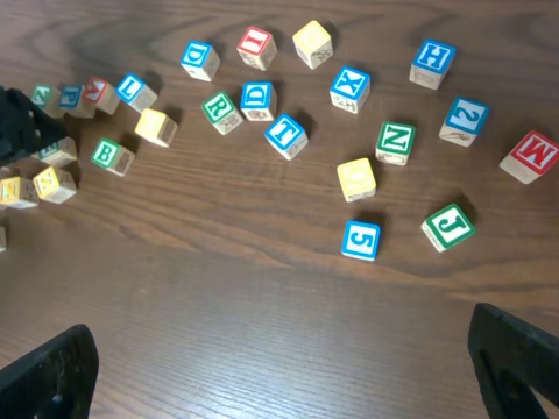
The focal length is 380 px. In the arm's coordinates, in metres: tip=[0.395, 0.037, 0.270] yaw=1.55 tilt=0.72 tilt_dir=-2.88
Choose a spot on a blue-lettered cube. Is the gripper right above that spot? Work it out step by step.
Blue-lettered cube: at (349, 87)
Where the gripper would land: (341, 319)
Error right in the image ≈ 0.020 m
Error up in the image ≈ 0.218 m
Image right, in the arm's axes = (cos(yaw), sin(yaw)) = (cos(1.55), sin(1.55)) = (0.021, 1.000)
Image up, in the arm's axes = (-sin(yaw), cos(yaw)) = (-1.000, 0.021)
Move = error right × image right + error up × image up = 0.020 × (0.021, 1.000) + 0.218 × (-1.000, 0.021) = (-0.218, 0.025) m
Goal = tip + move = (0.395, 0.037) + (-0.218, 0.025) = (0.177, 0.062) m
Length of the move = √((-0.218)² + 0.025²) = 0.219 m
Lined up (within 0.02 m)? 0.219 ≥ 0.02, so no
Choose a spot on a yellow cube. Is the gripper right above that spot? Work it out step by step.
Yellow cube: at (355, 170)
Where the gripper would land: (341, 319)
Error right in the image ≈ 0.021 m
Error up in the image ≈ 0.133 m
Image right, in the arm's axes = (cos(yaw), sin(yaw)) = (cos(1.55), sin(1.55)) = (0.021, 1.000)
Image up, in the arm's axes = (-sin(yaw), cos(yaw)) = (-1.000, 0.021)
Move = error right × image right + error up × image up = 0.021 × (0.021, 1.000) + 0.133 × (-1.000, 0.021) = (-0.133, 0.024) m
Goal = tip + move = (0.395, 0.037) + (-0.133, 0.024) = (0.262, 0.061) m
Length of the move = √((-0.133)² + 0.024²) = 0.135 m
Lined up (within 0.02 m)? 0.135 ≥ 0.02, so no
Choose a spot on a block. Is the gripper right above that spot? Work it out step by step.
Block: at (536, 153)
Where the gripper would land: (341, 319)
Error right in the image ≈ 0.172 m
Error up in the image ≈ 0.137 m
Image right, in the arm's axes = (cos(yaw), sin(yaw)) = (cos(1.55), sin(1.55)) = (0.021, 1.000)
Image up, in the arm's axes = (-sin(yaw), cos(yaw)) = (-1.000, 0.021)
Move = error right × image right + error up × image up = 0.172 × (0.021, 1.000) + 0.137 × (-1.000, 0.021) = (-0.133, 0.175) m
Goal = tip + move = (0.395, 0.037) + (-0.133, 0.175) = (0.262, 0.212) m
Length of the move = √((-0.133)² + 0.175²) = 0.220 m
Lined up (within 0.02 m)? 0.220 ≥ 0.02, so no
